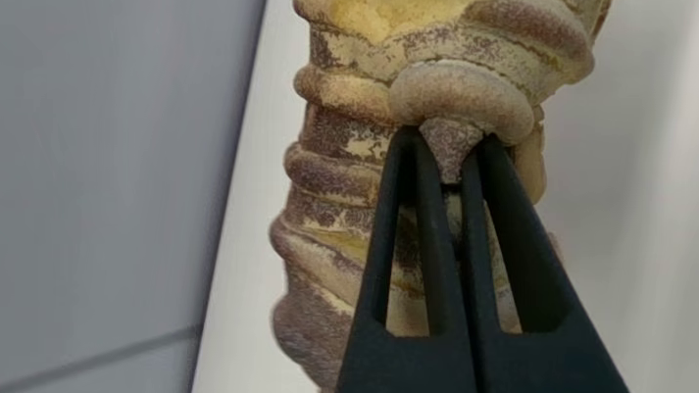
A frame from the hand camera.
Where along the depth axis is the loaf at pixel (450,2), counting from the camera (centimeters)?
Roughly 10.6 cm.
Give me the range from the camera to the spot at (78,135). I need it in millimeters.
Roughly 248 mm.
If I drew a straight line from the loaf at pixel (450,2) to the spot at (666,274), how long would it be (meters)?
Roughly 0.156 m.
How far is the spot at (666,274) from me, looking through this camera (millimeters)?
Roughly 215 mm.
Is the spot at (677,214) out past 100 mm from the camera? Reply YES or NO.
YES.
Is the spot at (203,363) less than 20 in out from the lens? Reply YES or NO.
YES.
